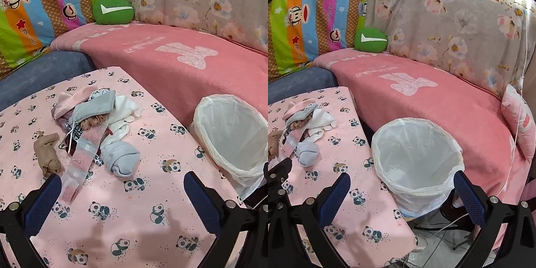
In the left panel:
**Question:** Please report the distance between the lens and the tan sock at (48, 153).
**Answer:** 26.6 centimetres

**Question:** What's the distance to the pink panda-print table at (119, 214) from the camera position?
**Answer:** 21.3 centimetres

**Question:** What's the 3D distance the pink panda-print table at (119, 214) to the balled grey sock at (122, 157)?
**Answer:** 9.5 centimetres

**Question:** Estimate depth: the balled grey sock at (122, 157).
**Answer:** 23.8 centimetres

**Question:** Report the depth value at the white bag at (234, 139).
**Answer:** 40.2 centimetres

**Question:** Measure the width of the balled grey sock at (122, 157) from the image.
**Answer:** 6.6 centimetres

